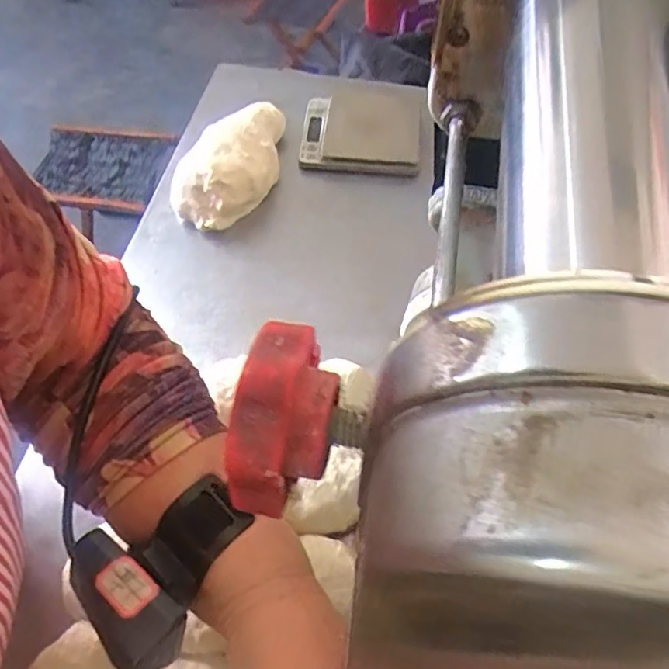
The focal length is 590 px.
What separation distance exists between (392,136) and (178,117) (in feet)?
3.887

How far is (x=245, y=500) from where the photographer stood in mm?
136

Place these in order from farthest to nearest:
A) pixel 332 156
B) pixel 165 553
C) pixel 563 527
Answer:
1. pixel 332 156
2. pixel 165 553
3. pixel 563 527

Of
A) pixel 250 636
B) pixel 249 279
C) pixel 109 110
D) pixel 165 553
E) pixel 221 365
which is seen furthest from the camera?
pixel 109 110

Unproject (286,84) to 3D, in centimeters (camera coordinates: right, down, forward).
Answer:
(-5.6, -29.2, 69.6)

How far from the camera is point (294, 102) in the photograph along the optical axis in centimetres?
67.0

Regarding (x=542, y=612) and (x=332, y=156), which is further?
(x=332, y=156)

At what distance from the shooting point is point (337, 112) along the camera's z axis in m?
0.656

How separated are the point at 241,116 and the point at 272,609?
483mm

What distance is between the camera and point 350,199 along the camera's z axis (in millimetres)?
634

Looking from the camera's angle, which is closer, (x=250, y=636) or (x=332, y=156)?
(x=250, y=636)

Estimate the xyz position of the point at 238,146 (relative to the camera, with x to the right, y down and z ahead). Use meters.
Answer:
(-0.093, -0.183, 0.577)

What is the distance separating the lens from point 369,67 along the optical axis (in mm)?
744

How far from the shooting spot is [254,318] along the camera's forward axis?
0.528m

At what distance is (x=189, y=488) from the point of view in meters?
0.304

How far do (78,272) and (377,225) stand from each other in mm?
385

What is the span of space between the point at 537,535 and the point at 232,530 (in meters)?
0.232

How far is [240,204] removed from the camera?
1.836 feet

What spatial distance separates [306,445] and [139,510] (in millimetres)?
203

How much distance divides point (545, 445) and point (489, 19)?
0.725 feet

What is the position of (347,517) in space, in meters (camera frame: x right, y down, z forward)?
(0.009, 0.128, 0.415)

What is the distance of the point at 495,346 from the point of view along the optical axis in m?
0.099

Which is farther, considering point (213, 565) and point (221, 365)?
point (221, 365)
